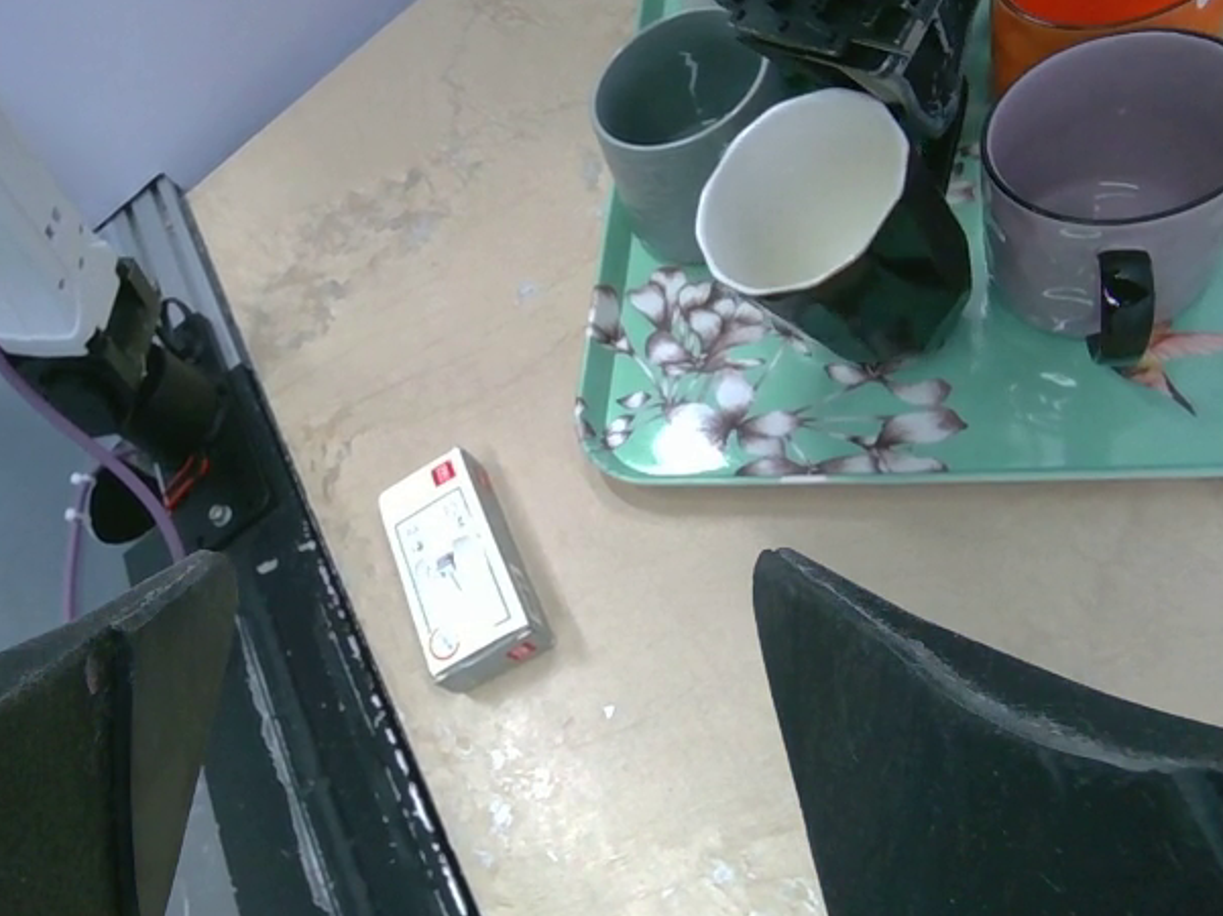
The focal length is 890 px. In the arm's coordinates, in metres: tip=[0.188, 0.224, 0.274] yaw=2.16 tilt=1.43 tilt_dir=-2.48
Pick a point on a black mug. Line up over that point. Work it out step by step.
Black mug: pixel (904, 277)
Where the gripper would land: (788, 798)
Offset right in the image: about 0.087 m
Offset up in the image: about 0.164 m
Image right, in the arm's axes = (cos(yaw), sin(yaw)) = (cos(2.16), sin(2.16)) = (-0.556, 0.831)
Image up, in the arm's axes = (-sin(yaw), cos(yaw)) = (-0.831, -0.556)
Move = offset right * image right + offset up * image up = 0.087 * (-0.556, 0.831) + 0.164 * (-0.831, -0.556) = (-0.185, -0.019) m
New position = tip + move = (0.188, 0.224) + (-0.185, -0.019) = (0.003, 0.205) m
Length of the move = sqrt((-0.185)^2 + (-0.019)^2) = 0.186 m
Lined up to begin with (within 0.02 m)? 0.186 >= 0.02, so no
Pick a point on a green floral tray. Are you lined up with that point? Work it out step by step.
Green floral tray: pixel (1049, 408)
Where the gripper would land: (788, 798)
Offset right in the image: about 0.132 m
Offset up in the image: about 0.144 m
Image right, in the arm's axes = (cos(yaw), sin(yaw)) = (cos(2.16), sin(2.16)) = (-0.556, 0.831)
Image up, in the arm's axes = (-sin(yaw), cos(yaw)) = (-0.831, -0.556)
Move = offset right * image right + offset up * image up = 0.132 * (-0.556, 0.831) + 0.144 * (-0.831, -0.556) = (-0.193, 0.030) m
New position = tip + move = (0.188, 0.224) + (-0.193, 0.030) = (-0.005, 0.254) m
Length of the move = sqrt((-0.193)^2 + 0.030^2) = 0.195 m
Lined up (within 0.02 m)? 0.195 >= 0.02, so no
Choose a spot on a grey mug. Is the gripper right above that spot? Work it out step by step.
Grey mug: pixel (662, 104)
Where the gripper would land: (788, 798)
Offset right in the image: about 0.000 m
Offset up in the image: about 0.346 m
Image right, in the arm's axes = (cos(yaw), sin(yaw)) = (cos(2.16), sin(2.16)) = (-0.556, 0.831)
Image up, in the arm's axes = (-sin(yaw), cos(yaw)) = (-0.831, -0.556)
Move = offset right * image right + offset up * image up = 0.000 * (-0.556, 0.831) + 0.346 * (-0.831, -0.556) = (-0.288, -0.192) m
New position = tip + move = (0.188, 0.224) + (-0.288, -0.192) = (-0.100, 0.032) m
Length of the move = sqrt((-0.288)^2 + (-0.192)^2) = 0.346 m
Lined up (within 0.02 m)? 0.346 >= 0.02, so no
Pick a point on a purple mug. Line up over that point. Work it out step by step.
Purple mug: pixel (1120, 143)
Where the gripper would land: (788, 798)
Offset right in the image: about 0.179 m
Offset up in the image: about 0.226 m
Image right, in the arm's axes = (cos(yaw), sin(yaw)) = (cos(2.16), sin(2.16)) = (-0.556, 0.831)
Image up, in the arm's axes = (-sin(yaw), cos(yaw)) = (-0.831, -0.556)
Move = offset right * image right + offset up * image up = 0.179 * (-0.556, 0.831) + 0.226 * (-0.831, -0.556) = (-0.287, 0.023) m
New position = tip + move = (0.188, 0.224) + (-0.287, 0.023) = (-0.099, 0.247) m
Length of the move = sqrt((-0.287)^2 + 0.023^2) = 0.288 m
Lined up to begin with (within 0.02 m)? 0.288 >= 0.02, so no
